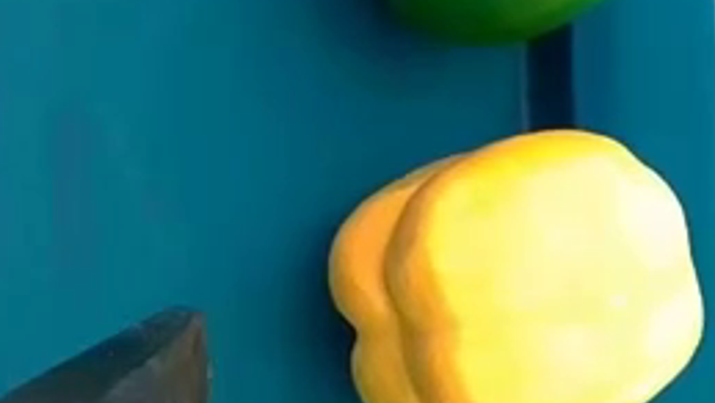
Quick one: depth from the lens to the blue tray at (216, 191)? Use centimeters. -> Around 22.1 centimeters.
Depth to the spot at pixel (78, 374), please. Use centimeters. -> Around 8.7 centimeters.
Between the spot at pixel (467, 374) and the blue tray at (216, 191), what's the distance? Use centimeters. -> Around 7.9 centimeters.
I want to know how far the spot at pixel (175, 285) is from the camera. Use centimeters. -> Around 21.2 centimeters.
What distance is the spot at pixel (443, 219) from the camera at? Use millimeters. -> Around 189 millimeters.
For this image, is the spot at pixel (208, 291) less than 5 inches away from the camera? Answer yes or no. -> No.
